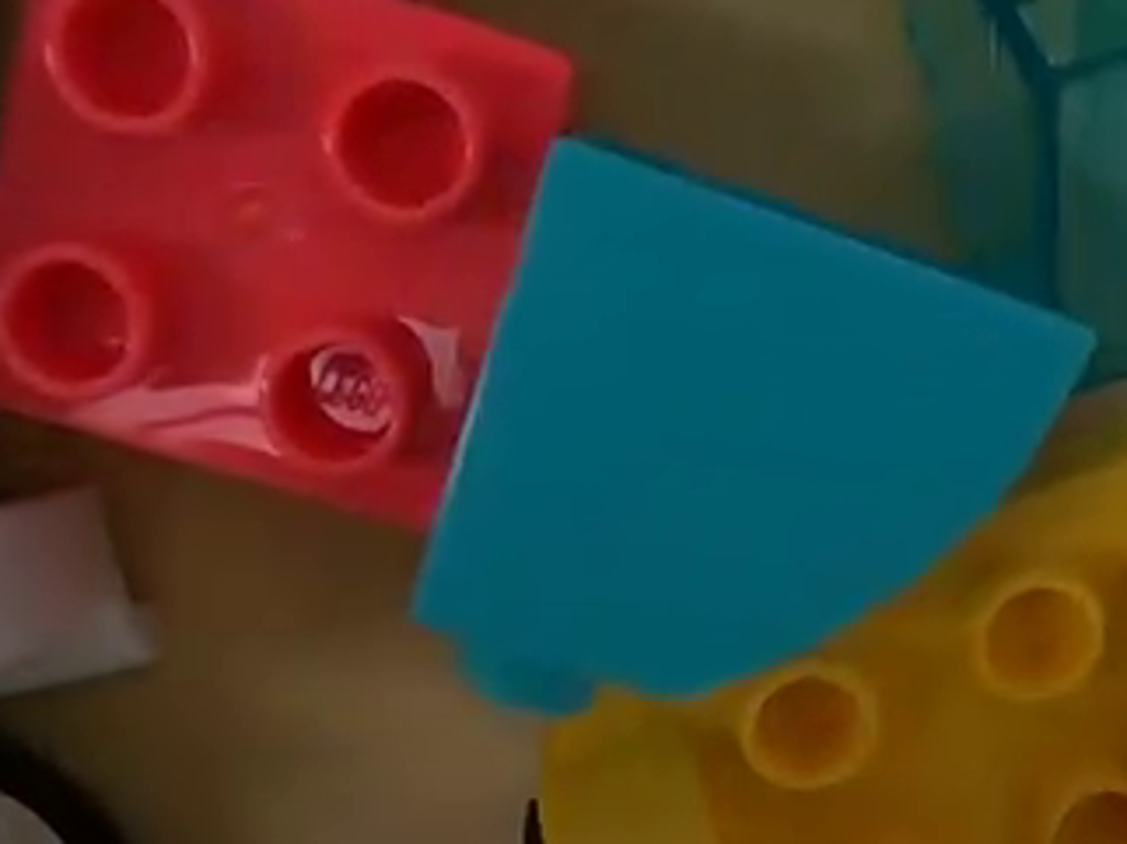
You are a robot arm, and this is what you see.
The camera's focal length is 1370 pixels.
To pick up the blue block @ (747, 414), how wide is it across in cm? Number only. 3.0
Tell me how far into the scene the blue block @ (747, 414) sits, measured from the camera. (Unit: cm) Number only. 8.3
How far do you reckon the blue block @ (747, 414) is from the red studded block @ (264, 166) in cm? Number only. 3.5
